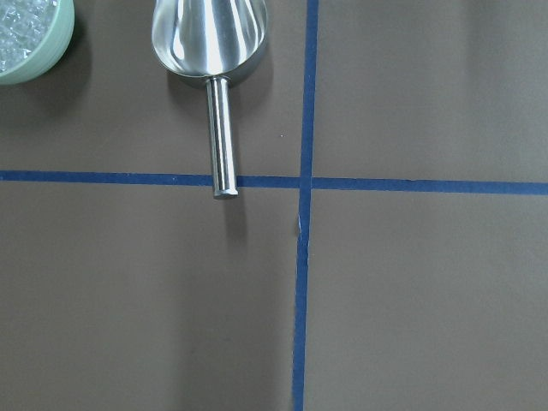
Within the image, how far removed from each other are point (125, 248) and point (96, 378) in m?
0.12

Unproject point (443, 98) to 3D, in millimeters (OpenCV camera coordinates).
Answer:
(144, -91, 340)

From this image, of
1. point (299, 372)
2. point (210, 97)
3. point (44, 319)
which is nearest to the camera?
point (210, 97)

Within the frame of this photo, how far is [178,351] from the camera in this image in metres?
0.35

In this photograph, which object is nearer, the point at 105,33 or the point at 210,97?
the point at 210,97

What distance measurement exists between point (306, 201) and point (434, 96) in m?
0.14

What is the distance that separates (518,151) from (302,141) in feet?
0.59

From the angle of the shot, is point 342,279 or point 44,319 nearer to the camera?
point 342,279

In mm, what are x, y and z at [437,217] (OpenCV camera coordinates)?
(137, 11, 335)

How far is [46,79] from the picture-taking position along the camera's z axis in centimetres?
37.7

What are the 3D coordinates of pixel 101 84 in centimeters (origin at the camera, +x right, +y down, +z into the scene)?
(-16.3, -11.3, 37.1)

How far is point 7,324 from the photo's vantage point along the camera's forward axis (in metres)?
0.36

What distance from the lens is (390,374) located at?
0.33 meters

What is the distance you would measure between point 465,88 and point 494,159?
0.215 ft

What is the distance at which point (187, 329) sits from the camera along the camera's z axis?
0.35 m

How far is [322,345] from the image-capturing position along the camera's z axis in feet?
1.11

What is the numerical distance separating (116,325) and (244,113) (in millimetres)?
223

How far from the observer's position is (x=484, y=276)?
328 millimetres

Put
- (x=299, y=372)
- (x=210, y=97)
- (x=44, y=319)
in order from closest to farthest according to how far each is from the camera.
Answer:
(x=210, y=97) → (x=299, y=372) → (x=44, y=319)

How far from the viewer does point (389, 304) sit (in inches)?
13.14

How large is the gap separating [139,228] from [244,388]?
0.17 meters

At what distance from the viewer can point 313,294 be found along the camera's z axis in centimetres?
34.0

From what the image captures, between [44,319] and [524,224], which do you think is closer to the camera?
[524,224]
